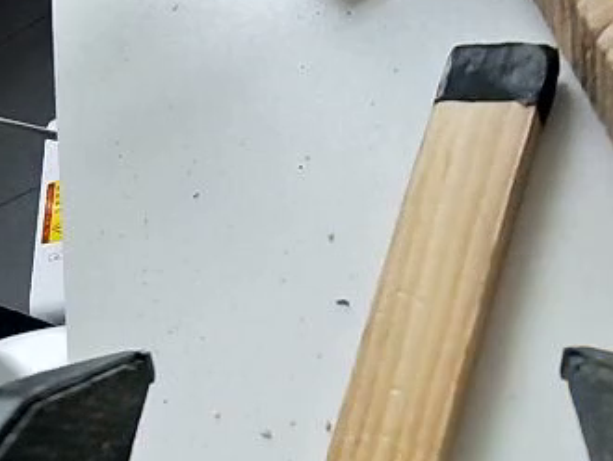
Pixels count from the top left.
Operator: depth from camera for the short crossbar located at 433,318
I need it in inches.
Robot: 4.9 in
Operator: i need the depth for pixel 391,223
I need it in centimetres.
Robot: 14.4 cm
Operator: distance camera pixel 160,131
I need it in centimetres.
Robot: 19.9 cm
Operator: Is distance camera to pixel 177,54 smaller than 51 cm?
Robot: yes
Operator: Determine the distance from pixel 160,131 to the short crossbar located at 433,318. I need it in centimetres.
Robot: 11.7 cm
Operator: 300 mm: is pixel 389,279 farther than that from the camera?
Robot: no
